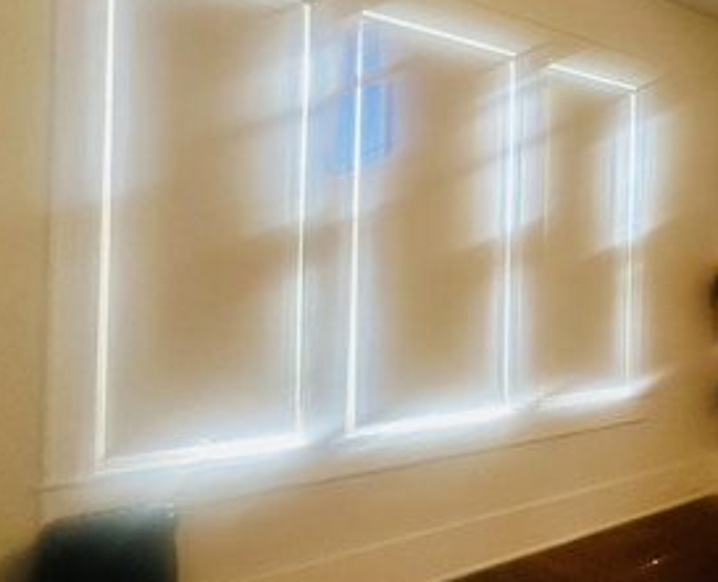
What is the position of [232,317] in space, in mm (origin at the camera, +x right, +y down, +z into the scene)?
(-427, 93, 2780)

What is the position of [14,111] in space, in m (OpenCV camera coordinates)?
(-1.01, -0.57, 2.43)

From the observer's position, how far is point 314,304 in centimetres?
288

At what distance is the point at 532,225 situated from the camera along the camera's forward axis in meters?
3.40

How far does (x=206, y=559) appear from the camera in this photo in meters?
2.71

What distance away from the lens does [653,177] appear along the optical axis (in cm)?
381

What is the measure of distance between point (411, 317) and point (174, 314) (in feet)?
3.24

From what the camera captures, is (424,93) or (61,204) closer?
(61,204)

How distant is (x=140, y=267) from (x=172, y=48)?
2.64ft

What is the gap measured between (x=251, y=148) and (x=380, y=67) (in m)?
0.69

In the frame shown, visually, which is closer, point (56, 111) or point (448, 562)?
point (56, 111)

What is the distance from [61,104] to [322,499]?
1732 mm

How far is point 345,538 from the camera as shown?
2969mm

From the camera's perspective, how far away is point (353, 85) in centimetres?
291

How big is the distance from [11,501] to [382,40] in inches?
85.6

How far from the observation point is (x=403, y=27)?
304 centimetres

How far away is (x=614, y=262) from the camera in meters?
3.72

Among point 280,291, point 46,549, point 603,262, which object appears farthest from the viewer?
point 603,262

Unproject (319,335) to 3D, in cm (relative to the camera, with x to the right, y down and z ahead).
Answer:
(-11, 18, 289)

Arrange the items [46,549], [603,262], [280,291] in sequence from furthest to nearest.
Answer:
[603,262] → [280,291] → [46,549]

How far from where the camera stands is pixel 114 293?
260 centimetres

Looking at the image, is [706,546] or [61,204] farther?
[706,546]

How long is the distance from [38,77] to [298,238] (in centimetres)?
98
